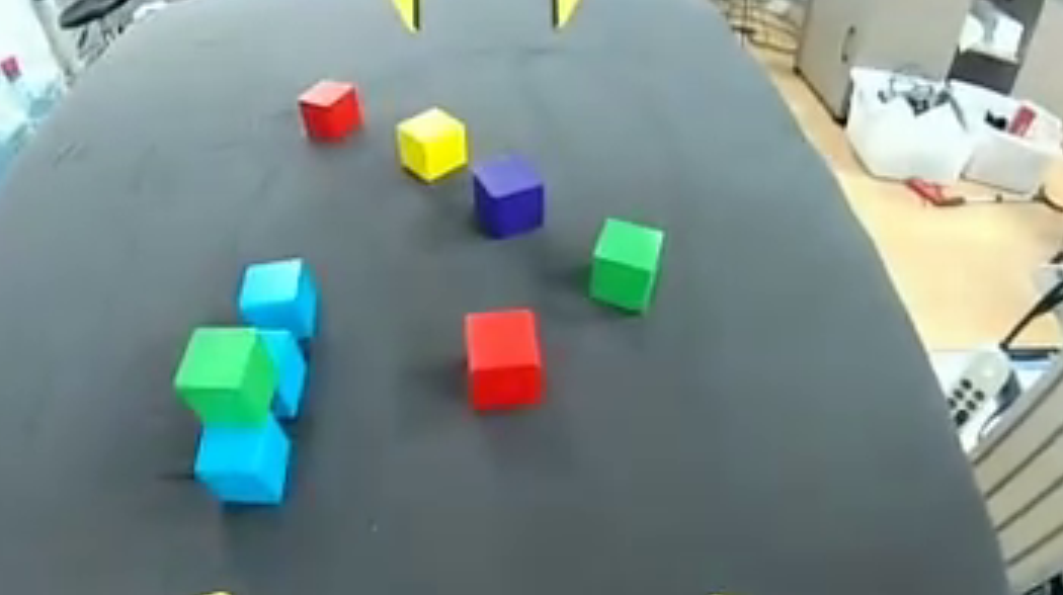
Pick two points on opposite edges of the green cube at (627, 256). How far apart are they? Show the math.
Physical size ≈ 4.1 cm
Edges: (615, 305), (635, 225)
Apparent size = √((635 − 615)² + (305 − 225)²) = 82 px
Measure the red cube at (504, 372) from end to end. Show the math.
Physical size ≈ 4.0 cm
Edges: (501, 314), (507, 405)
Apparent size = √((507 − 501)² + (405 − 314)²) = 91 px
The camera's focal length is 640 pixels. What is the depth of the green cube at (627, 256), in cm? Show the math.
Distance from the camera = focal length × physical size / apparent size = 640 × 4.1 / 82 = 32.0 cm
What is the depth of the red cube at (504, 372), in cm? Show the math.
Distance from the camera = focal length × physical size / apparent size = 640 × 4.0 / 91 = 28.1 cm
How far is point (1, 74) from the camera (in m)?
1.501
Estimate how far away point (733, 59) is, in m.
0.472
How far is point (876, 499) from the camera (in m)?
0.243
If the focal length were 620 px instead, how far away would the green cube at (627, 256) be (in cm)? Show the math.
Distance from the camera = focal length × physical size / apparent size = 620 × 4.1 / 82 = 31.0 cm
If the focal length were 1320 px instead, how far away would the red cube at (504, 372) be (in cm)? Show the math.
Distance from the camera = focal length × physical size / apparent size = 1320 × 4.0 / 91 = 58.0 cm
